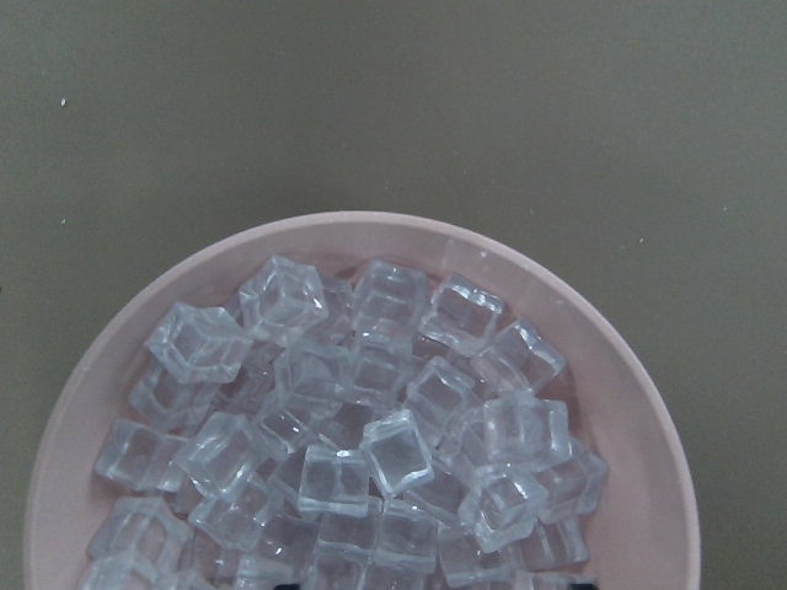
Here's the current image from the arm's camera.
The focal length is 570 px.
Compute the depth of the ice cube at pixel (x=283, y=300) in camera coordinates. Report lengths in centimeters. 21.3
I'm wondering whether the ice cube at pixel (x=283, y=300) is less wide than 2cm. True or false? False
